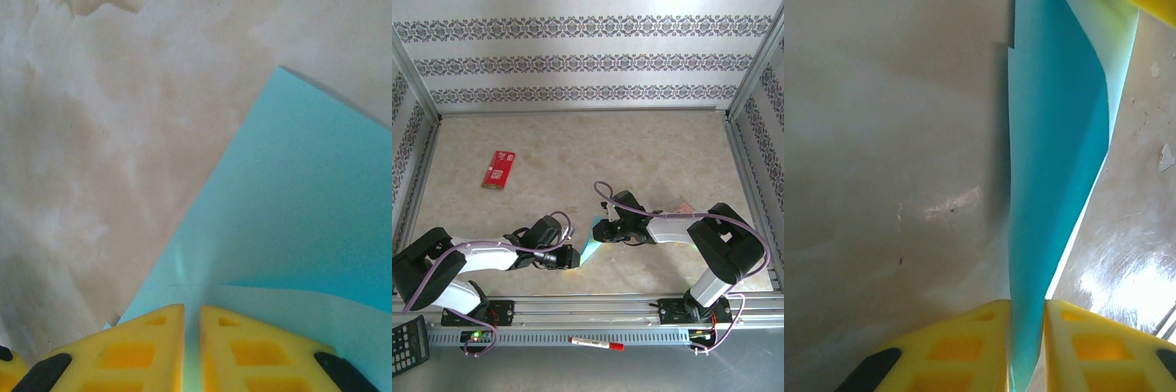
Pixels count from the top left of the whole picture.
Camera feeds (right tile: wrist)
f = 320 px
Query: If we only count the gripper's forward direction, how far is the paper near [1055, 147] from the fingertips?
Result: 1.9 centimetres
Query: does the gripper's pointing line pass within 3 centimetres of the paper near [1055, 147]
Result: No
